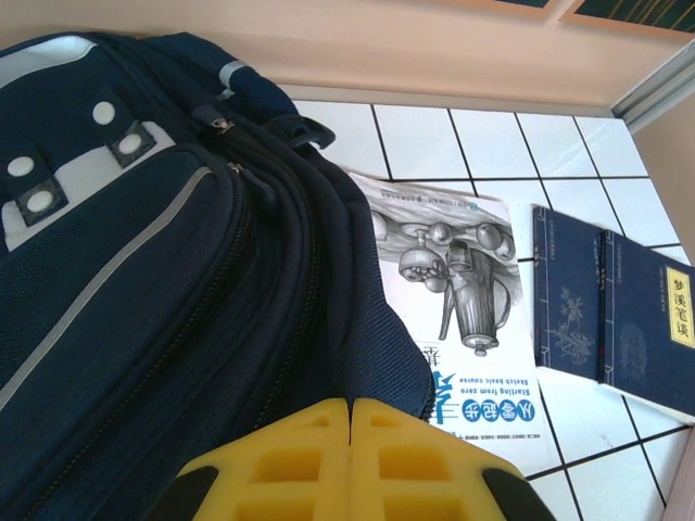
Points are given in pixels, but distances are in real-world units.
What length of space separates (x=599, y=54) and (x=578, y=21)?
84mm

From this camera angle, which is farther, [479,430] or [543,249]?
[543,249]

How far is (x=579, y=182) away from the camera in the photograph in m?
0.534

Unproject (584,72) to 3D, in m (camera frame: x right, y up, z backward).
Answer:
(0.312, 0.249, -0.554)

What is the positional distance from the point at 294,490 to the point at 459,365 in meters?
0.340

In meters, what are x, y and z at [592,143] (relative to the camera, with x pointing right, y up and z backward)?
(0.331, 0.160, -0.570)

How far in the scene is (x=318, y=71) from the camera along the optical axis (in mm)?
455

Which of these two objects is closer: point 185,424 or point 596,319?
point 185,424

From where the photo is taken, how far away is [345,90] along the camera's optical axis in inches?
18.53

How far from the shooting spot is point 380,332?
0.117 m

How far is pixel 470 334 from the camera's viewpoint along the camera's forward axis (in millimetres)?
392

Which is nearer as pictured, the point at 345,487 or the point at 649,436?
the point at 345,487

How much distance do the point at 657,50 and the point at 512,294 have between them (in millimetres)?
405

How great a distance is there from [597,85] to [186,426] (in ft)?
2.208

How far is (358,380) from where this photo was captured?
107 mm

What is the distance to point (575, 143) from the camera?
1.834 feet

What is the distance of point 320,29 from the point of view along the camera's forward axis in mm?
412
